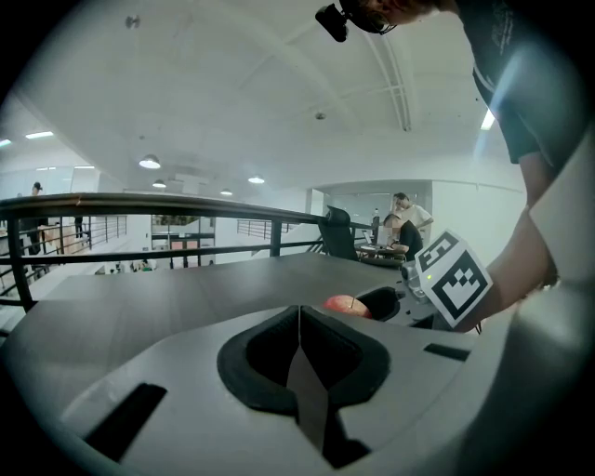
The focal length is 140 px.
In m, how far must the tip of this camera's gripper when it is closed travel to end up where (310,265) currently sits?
0.584

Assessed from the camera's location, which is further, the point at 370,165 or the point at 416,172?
the point at 370,165

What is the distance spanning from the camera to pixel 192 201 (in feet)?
1.661

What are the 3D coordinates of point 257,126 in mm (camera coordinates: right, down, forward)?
(-1076, -2924, 3103)

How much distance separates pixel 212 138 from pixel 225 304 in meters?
4.926

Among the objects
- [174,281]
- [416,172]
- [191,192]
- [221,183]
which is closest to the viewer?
[174,281]

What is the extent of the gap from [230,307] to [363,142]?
4177 millimetres

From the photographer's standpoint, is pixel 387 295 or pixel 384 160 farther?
pixel 384 160

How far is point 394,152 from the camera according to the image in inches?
102.55

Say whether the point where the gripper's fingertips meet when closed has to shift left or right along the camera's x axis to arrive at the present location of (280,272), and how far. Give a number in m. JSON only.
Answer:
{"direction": "left", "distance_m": 0.077}

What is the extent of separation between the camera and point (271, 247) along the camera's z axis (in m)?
0.892

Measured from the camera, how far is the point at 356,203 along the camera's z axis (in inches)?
188.52

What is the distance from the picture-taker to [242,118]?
2.744 meters

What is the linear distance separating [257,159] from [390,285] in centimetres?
563.3

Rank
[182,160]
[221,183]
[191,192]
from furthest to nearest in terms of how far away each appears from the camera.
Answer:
1. [221,183]
2. [191,192]
3. [182,160]

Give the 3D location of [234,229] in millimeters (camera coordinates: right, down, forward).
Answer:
(-3356, -396, 7129)

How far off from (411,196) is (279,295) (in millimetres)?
4824

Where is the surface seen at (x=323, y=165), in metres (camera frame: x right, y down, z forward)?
(0.762, -2.041, 3.764)

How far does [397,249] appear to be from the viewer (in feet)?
4.247

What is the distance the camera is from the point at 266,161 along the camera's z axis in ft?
16.033

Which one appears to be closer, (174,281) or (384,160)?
(174,281)

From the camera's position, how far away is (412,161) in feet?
7.870

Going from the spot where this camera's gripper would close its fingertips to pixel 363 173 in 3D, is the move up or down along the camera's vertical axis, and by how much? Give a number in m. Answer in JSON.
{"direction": "up", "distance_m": 1.635}

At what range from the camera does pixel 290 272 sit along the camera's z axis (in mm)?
559

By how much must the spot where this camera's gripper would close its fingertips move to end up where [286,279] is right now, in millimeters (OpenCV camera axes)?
(-47, 102, 385)

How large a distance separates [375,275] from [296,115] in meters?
3.781

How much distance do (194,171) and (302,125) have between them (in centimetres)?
445.5
